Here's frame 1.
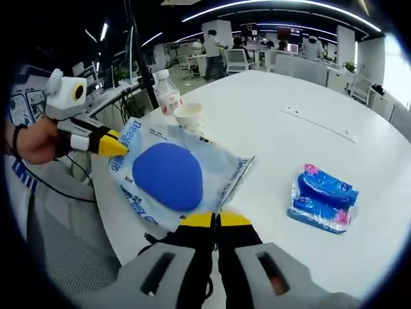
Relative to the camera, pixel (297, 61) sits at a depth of 0.715 m.
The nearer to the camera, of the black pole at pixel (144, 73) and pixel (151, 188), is pixel (151, 188).
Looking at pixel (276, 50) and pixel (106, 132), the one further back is pixel (276, 50).
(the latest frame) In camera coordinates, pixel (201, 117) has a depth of 0.292 m.
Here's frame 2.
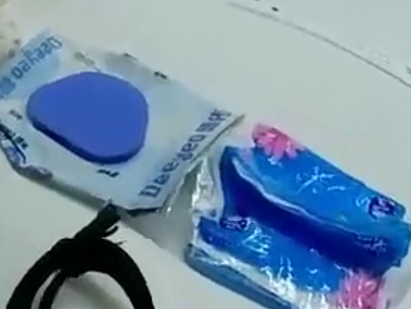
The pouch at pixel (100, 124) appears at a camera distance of 0.217 m.
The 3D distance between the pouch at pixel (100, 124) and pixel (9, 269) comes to 0.118 m.
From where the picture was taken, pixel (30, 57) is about 0.250 m away.
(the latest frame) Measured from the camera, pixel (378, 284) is 0.161 m away.
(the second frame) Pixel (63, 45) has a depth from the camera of 0.270 m.
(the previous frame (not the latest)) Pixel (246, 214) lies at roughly 0.186 m from the camera.
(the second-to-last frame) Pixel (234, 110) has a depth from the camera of 0.426 m.
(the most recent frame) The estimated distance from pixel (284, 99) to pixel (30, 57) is 0.232 m.
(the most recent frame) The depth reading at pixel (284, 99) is 0.268 m.
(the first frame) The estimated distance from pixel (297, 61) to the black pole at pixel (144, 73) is 1.052 m.
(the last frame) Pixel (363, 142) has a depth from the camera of 0.246 m.
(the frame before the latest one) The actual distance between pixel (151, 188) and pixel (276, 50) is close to 2.613 m.
